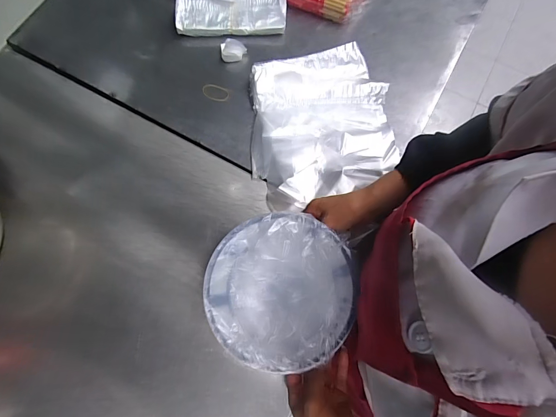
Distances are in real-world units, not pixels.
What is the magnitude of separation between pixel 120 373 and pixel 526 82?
2.169ft

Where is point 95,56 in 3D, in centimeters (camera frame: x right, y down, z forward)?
(-36.3, -30.2, 65.2)

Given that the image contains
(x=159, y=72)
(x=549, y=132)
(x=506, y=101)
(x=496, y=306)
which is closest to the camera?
(x=496, y=306)

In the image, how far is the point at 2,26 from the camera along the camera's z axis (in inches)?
28.25

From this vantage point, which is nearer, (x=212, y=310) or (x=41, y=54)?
(x=212, y=310)

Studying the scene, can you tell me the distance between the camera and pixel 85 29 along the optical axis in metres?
0.67

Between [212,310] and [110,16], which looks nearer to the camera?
[212,310]

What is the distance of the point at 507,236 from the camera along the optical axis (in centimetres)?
19.6

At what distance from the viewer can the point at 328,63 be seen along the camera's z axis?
0.61 m

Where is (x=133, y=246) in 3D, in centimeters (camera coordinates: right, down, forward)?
(-24.2, 6.4, 54.8)

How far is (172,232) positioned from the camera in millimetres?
548

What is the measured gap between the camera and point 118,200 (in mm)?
567

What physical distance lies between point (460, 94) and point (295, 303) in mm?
1721

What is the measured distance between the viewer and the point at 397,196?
0.44 metres

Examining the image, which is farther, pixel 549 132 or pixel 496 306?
pixel 549 132

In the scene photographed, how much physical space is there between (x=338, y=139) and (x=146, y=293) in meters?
0.40

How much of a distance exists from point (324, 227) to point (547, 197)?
0.957 ft

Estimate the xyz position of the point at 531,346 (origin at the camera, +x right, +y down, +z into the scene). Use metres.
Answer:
(0.117, 0.064, 0.152)

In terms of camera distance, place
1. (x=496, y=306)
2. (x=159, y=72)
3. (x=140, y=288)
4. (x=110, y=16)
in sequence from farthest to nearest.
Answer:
(x=110, y=16) > (x=159, y=72) > (x=140, y=288) > (x=496, y=306)

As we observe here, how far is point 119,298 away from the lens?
532 millimetres

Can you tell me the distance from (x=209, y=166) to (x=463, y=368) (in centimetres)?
48.6

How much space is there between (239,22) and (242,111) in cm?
18.5

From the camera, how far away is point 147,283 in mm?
532
